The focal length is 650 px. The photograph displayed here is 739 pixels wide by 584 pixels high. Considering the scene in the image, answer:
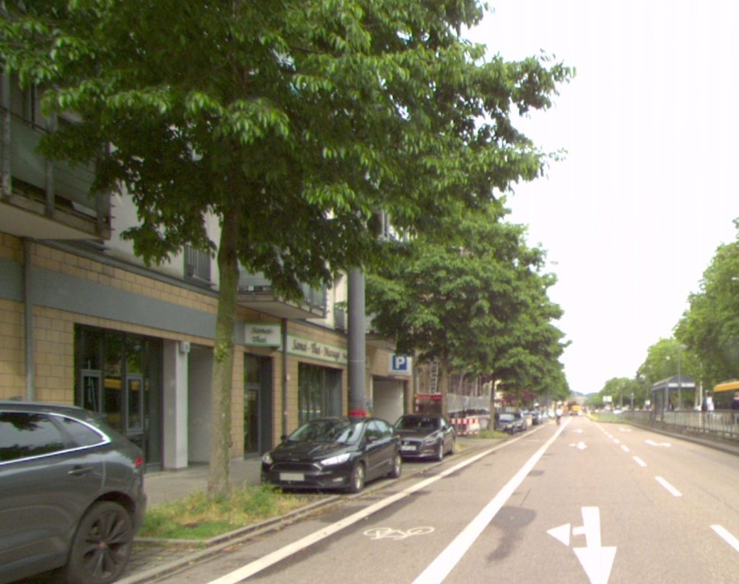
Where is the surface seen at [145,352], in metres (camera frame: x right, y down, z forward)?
(-4.61, 1.47, 16.76)

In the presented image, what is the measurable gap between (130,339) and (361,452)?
5.60 meters

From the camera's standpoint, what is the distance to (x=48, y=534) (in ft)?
19.4

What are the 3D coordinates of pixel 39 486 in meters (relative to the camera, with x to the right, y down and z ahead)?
(-2.45, 1.58, 6.00)

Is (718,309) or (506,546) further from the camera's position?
(718,309)

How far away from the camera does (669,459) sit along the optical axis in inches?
694

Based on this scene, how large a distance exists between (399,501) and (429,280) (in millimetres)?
13908

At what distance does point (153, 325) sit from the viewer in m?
15.8

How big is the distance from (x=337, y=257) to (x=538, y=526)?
5.84 meters

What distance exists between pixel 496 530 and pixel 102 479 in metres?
4.64

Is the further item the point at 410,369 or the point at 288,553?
the point at 410,369

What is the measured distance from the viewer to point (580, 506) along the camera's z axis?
1037 centimetres

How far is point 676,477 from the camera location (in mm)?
13186

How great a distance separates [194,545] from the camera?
27.7ft

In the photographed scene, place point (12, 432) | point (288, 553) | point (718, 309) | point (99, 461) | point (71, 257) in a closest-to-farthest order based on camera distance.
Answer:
point (12, 432)
point (99, 461)
point (288, 553)
point (71, 257)
point (718, 309)

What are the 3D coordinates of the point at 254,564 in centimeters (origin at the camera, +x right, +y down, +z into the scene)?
(-123, 309, 774)

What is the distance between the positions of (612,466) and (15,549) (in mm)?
14788

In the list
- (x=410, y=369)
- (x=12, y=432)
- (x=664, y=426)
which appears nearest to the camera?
(x=12, y=432)

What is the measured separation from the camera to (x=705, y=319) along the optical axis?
174 ft

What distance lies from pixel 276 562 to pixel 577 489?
22.6 feet

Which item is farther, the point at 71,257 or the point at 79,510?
the point at 71,257

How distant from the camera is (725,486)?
445 inches

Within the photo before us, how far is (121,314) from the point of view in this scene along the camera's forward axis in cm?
1499
